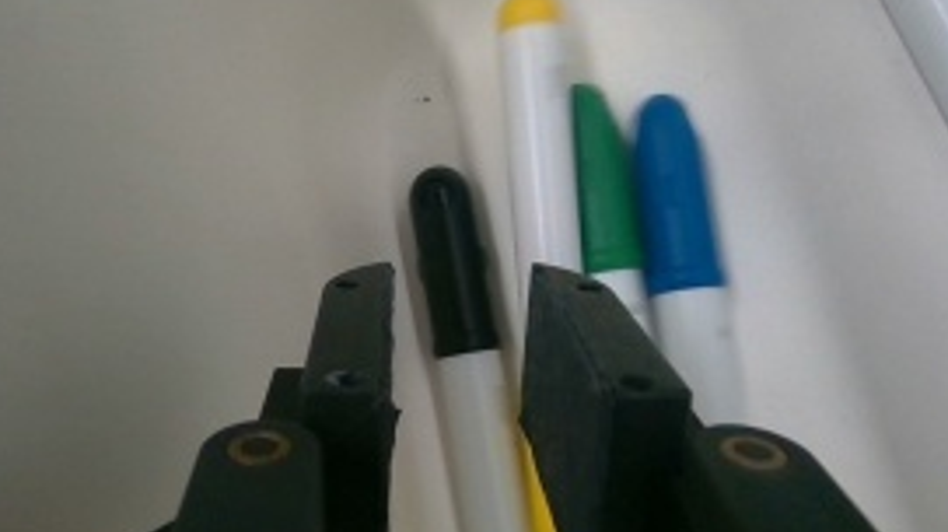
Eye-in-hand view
- Give me the width of the black-capped marker at (449,260), please.
a) 29 mm b) 15 mm
- b
- How far off is the black-capped marker at (449,260) from the yellow-capped marker at (533,15)?
a) 128 mm b) 66 mm
- b
- wondering how long the black-capped marker at (449,260) is
a) 22 mm b) 46 mm
- b
- How far back from the lens is the yellow-capped marker at (533,15)?
a) 93 mm b) 809 mm c) 191 mm d) 393 mm
- c
- distance from camera to the black-capped marker at (449,260)?
a) 182 mm b) 87 mm
- a
